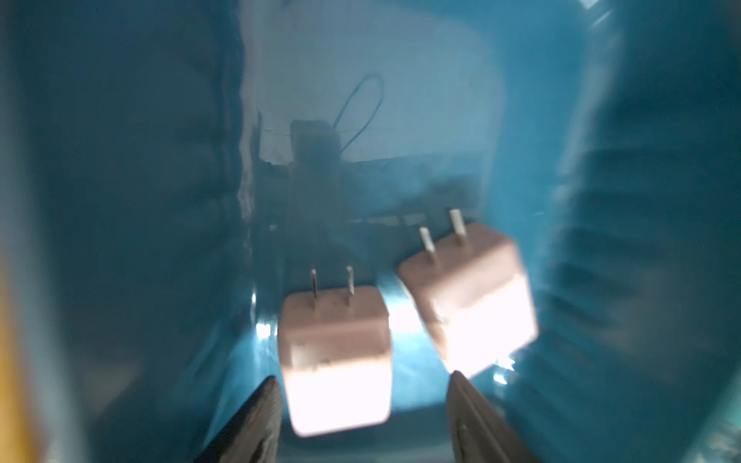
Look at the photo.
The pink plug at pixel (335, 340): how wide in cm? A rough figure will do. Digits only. 4
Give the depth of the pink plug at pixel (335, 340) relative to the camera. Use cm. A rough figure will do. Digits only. 9
